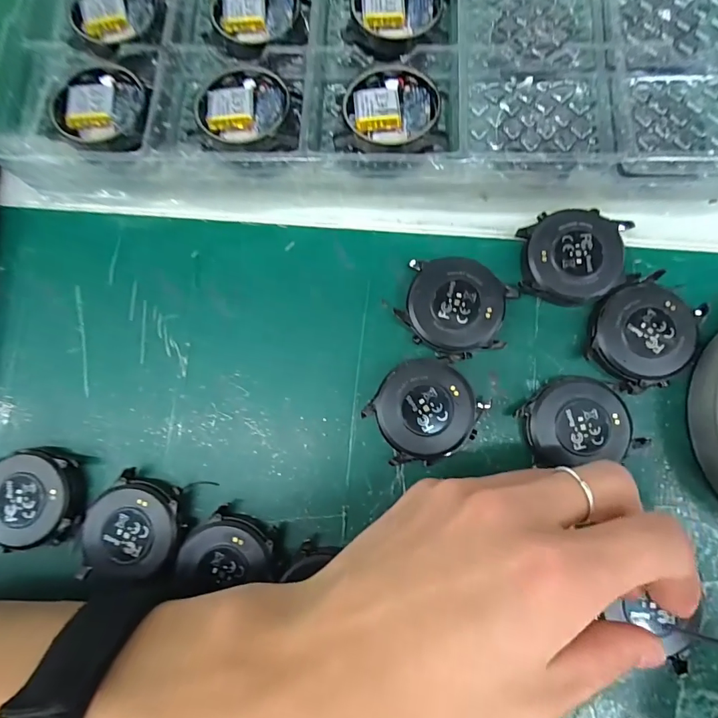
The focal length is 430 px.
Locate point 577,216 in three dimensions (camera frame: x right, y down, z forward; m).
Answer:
(0.103, -0.067, 0.201)

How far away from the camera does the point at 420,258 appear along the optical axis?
210mm

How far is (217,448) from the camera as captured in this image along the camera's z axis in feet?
0.672

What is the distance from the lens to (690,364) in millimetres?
197

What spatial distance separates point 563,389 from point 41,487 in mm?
242

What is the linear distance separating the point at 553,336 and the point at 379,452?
101 mm

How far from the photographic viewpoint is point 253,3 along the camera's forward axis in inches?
8.60

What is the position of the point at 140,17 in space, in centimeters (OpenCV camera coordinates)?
(-11.1, -17.4, 21.7)

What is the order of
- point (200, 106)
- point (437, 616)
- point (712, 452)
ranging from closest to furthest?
point (437, 616), point (712, 452), point (200, 106)

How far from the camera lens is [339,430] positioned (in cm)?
20.4

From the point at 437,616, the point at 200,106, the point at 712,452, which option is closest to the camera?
the point at 437,616

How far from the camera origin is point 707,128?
0.199 metres

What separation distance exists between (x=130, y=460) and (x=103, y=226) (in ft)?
0.396

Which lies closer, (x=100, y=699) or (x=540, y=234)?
(x=100, y=699)

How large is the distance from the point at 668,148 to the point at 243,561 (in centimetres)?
27.0

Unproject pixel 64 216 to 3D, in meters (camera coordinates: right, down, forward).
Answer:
(-0.154, -0.074, 0.223)

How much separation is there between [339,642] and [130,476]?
5.01 inches

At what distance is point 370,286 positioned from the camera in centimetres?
21.2

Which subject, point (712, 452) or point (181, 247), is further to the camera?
point (181, 247)

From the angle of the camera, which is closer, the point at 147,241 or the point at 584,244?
the point at 584,244

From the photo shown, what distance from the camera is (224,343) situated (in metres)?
0.212

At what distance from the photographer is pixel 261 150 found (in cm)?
20.2
